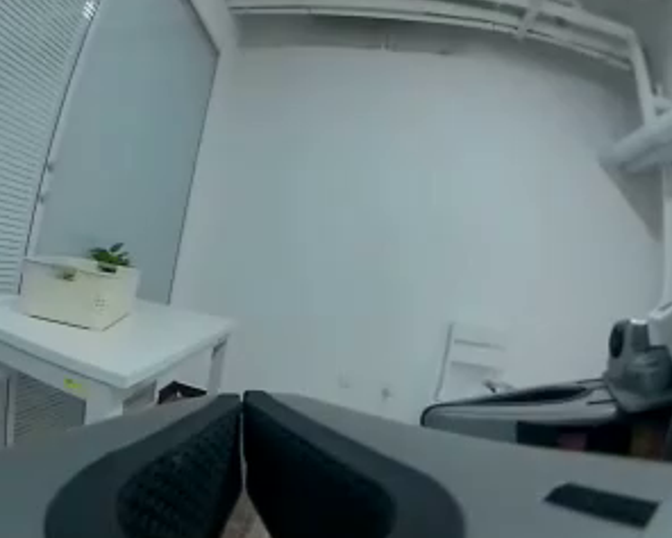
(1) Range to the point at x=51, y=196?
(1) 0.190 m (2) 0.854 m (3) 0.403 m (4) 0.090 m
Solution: 2
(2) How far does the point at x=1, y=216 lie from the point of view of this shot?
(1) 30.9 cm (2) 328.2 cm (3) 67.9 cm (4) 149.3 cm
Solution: 3
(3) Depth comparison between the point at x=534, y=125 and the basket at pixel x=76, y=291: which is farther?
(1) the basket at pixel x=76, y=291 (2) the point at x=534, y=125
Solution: 2
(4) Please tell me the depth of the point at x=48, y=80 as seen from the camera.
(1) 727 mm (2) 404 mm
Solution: 1
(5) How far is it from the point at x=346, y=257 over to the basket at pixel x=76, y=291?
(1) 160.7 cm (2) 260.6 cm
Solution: 1
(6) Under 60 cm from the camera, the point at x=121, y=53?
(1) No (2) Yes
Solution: 1
